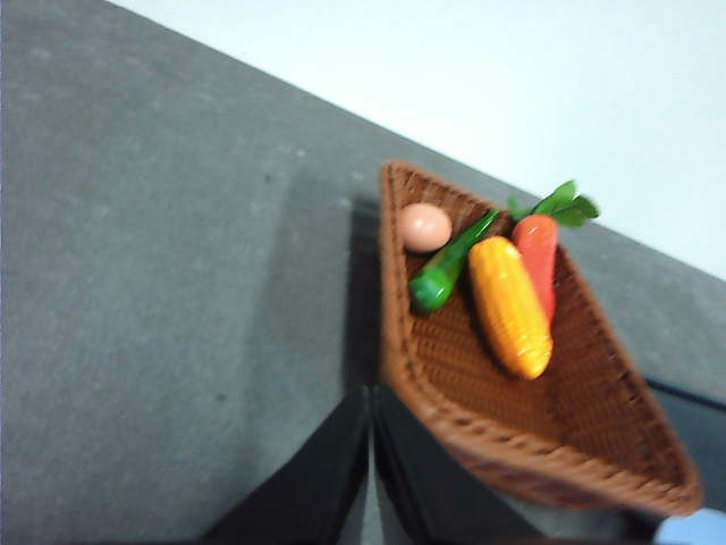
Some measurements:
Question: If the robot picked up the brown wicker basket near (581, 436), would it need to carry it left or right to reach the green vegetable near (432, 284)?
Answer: left

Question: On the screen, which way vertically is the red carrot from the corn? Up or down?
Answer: up

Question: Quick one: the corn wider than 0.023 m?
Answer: yep

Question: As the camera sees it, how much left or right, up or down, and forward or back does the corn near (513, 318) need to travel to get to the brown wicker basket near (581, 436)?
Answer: 0.039 m right; 0.077 m down; 0.022 m back

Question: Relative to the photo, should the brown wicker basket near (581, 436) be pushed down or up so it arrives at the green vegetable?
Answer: up

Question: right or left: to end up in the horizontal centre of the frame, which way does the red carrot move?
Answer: left

